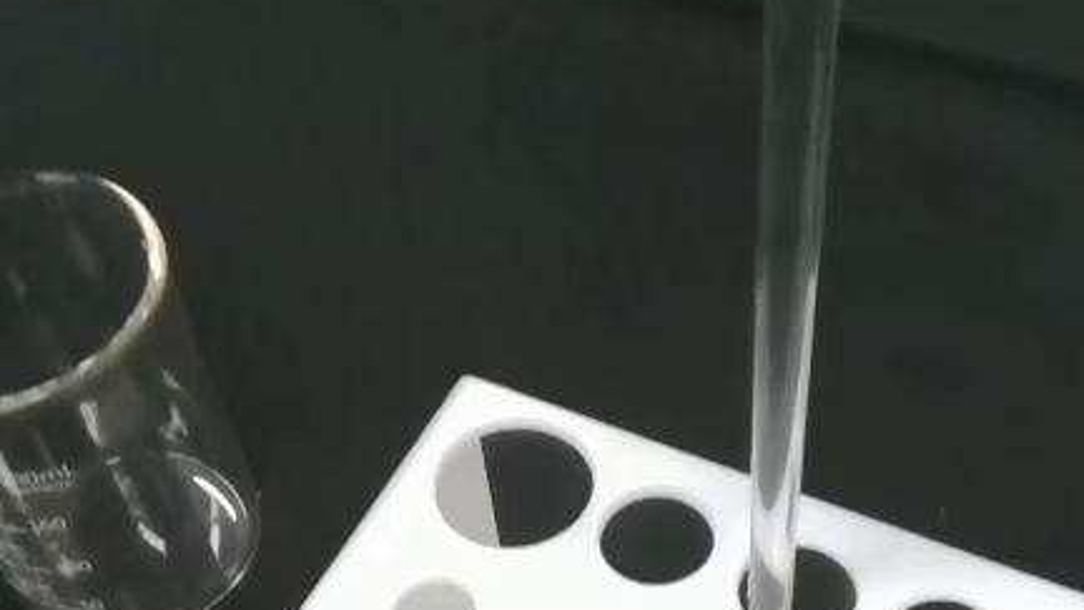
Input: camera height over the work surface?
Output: 13.2 inches
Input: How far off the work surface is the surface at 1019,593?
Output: 3.5 inches
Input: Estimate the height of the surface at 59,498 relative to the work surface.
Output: 2.5 inches
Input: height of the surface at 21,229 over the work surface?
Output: 3.3 inches
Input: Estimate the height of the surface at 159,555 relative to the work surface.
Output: 1.1 inches
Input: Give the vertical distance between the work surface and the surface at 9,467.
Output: 3.0 inches
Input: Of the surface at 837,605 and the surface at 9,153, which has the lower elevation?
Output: The surface at 9,153
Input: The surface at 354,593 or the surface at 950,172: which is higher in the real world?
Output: The surface at 354,593
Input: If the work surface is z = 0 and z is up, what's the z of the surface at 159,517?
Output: 1.6 inches
